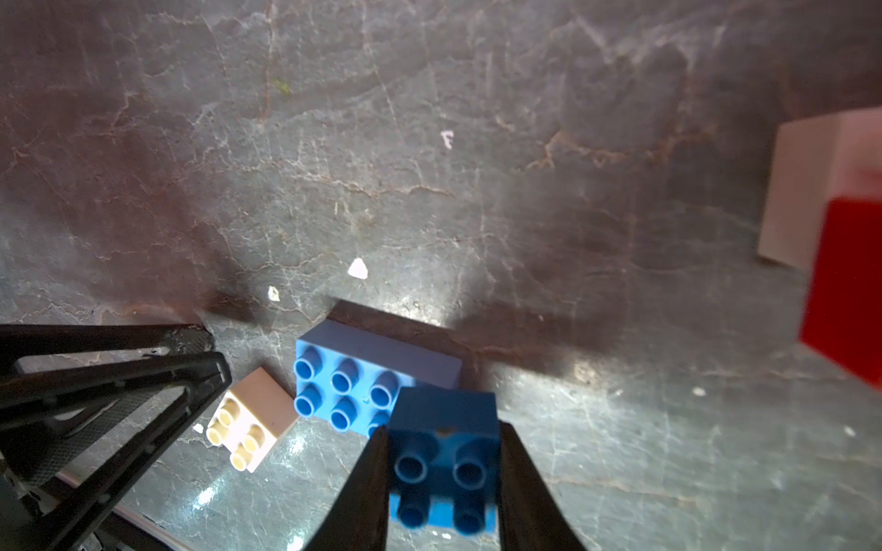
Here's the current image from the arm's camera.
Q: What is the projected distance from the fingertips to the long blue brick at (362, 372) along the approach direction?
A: 0.026 meters
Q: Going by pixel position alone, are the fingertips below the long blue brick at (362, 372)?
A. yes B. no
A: A.
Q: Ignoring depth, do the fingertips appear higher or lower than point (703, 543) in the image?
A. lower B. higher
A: B.
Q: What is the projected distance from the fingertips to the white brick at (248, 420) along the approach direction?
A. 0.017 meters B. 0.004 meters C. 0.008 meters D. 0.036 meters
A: D.
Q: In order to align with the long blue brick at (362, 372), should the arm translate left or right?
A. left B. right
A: A.
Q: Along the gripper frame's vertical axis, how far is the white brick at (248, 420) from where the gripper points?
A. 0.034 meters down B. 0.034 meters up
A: A.
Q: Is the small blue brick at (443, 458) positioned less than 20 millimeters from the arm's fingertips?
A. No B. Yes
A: B.
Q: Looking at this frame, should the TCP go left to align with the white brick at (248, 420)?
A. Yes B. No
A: A.
